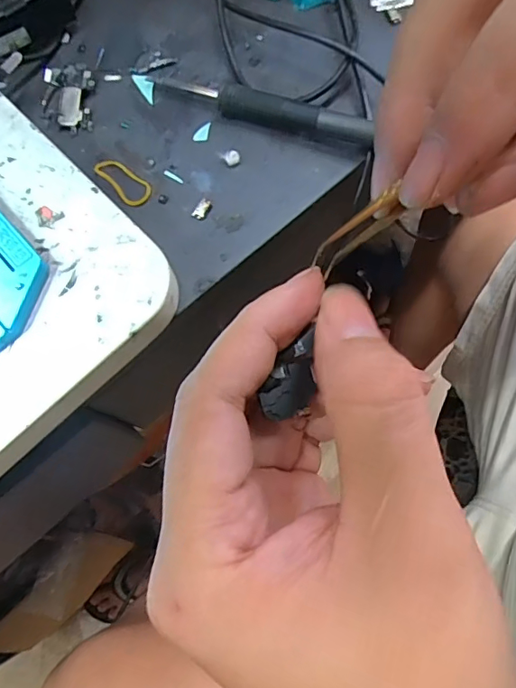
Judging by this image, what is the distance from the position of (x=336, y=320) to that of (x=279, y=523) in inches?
2.56

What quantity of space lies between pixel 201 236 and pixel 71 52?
142 mm

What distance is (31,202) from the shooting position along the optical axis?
240mm

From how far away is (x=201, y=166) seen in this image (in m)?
0.273

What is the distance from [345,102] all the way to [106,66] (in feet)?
0.454

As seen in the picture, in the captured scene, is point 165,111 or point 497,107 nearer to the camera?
point 497,107

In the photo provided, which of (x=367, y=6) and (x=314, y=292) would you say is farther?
(x=367, y=6)

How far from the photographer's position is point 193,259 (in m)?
0.259

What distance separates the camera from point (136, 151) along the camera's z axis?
0.276m

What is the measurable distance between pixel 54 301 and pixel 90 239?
33mm

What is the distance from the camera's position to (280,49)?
0.294 metres

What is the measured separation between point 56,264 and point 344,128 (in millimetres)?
160

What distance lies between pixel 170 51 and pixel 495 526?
415 millimetres

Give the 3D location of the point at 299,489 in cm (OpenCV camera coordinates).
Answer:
(1.3, 4.7, 16.2)

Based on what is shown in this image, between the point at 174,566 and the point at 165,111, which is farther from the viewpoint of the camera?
the point at 165,111

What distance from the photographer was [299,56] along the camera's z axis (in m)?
0.291

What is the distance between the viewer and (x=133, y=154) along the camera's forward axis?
27.5cm

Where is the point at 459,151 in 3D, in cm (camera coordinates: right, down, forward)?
(4.4, -4.2, 11.0)

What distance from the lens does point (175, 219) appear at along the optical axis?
26.5cm

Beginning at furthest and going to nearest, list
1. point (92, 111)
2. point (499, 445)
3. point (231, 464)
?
1. point (499, 445)
2. point (92, 111)
3. point (231, 464)

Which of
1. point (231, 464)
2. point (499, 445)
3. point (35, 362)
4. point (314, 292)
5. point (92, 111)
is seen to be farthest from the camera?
point (499, 445)

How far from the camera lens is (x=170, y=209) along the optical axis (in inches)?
10.49

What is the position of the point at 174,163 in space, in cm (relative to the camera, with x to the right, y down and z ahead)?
(-4.5, -9.8, 27.5)
